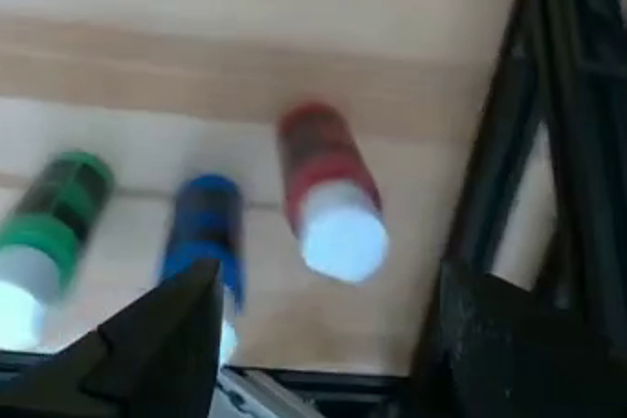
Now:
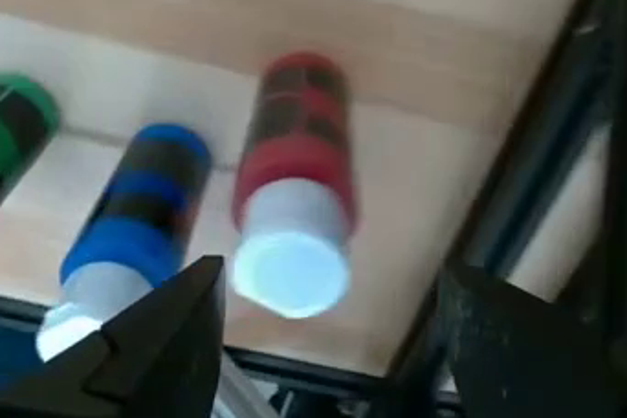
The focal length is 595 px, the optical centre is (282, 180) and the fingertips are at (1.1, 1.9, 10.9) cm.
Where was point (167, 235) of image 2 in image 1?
[232, 252]
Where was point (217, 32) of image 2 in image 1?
[237, 95]
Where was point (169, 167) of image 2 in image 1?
[215, 206]
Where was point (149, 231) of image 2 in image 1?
[218, 250]
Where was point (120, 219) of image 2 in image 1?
[193, 242]
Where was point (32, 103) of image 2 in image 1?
[97, 172]
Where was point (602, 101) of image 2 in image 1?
[538, 111]
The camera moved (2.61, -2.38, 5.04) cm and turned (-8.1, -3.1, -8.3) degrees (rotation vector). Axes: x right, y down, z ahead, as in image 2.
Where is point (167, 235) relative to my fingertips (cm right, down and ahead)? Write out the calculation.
Match in image 1: (232, 252)
Lens distortion: small
Without the rotation = (232, 252) rotated by (8.1, 3.1, 8.3) degrees = (261, 162)
Disparity in x = 261 − 167 = 94 px
Pixels from centre = 261 − 282 = -21 px
Depth = (focal length × move right − pixels from centre × move ahead) ÷ disparity = (595 × 2.61 − (-21) × 5.04) ÷ 94 = (1552.95 − (-105.84)) ÷ 94 = 1658.79 ÷ 94 = 17.6 cm
Right of the camera = (x − centre x) × depth ÷ focal length = (167 − 282) × 17.6 ÷ 595 = -3.4 cm
Down from the camera = (y − centre y) × depth ÷ focal length = (235 − 180) × 17.6 ÷ 595 = 1.6 cm
From the fingertips = (right, down, depth) − fingertips = (-3.4, 1.6, 17.6) − (1.1, 1.9, 10.9) = (-4.5, -0.3, 6.7) cm
If I closed now, would that point be between the fingertips? no
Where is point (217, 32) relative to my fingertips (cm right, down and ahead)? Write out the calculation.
Match in image 1: (237, 95)
Lens distortion: small
Without the rotation = (237, 95) rotated by (8.1, 3.1, 8.3) degrees = (288, 4)
Disparity in x = 288 − 217 = 71 px
Pixels from centre = 288 − 282 = 6 px
Depth = (focal length × move right − pixels from centre × move ahead) ÷ disparity = (595 × 2.61 − 6 × 5.04) ÷ 71 = (1552.95 − 30.24) ÷ 71 = 1522.71 ÷ 71 = 21.4 cm
Right of the camera = (x − centre x) × depth ÷ focal length = (217 − 282) × 21.4 ÷ 595 = -2.3 cm
Down from the camera = (y − centre y) × depth ÷ focal length = (32 − 180) × 21.4 ÷ 595 = -5.3 cm
From the fingertips = (right, down, depth) − fingertips = (-2.3, -5.3, 21.4) − (1.1, 1.9, 10.9) = (-3.4, -7.2, 10.5) cm
If I closed now, would that point be between the fingertips? no
